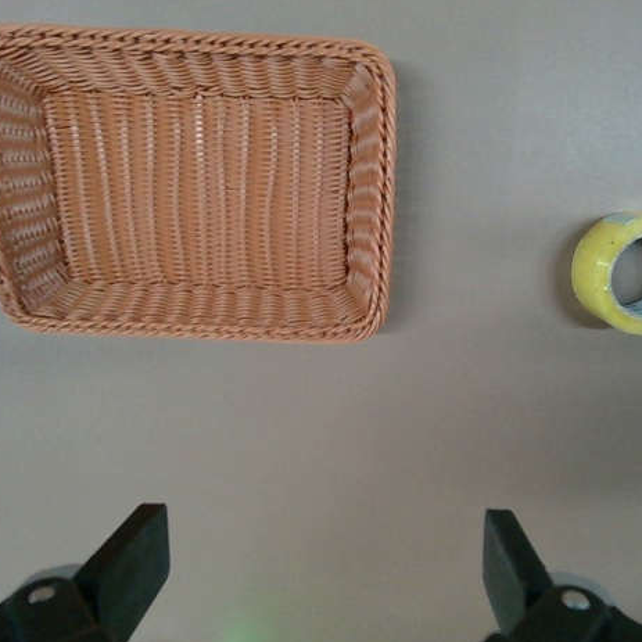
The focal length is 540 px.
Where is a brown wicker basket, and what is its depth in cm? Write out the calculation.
Location: (383, 190)
Opposite edges: (165, 335), (180, 33)
Size in pixels = sqrt((180 - 165)**2 + (335 - 33)**2) = 302 px
Physical size ~ 24.7 cm
Depth = focal length * physical size / size in pixels = 540 * 24.7 / 302 = 44.2 cm
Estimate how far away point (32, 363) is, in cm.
54.8
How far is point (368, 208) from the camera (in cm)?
46.7
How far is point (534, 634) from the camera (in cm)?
9.1
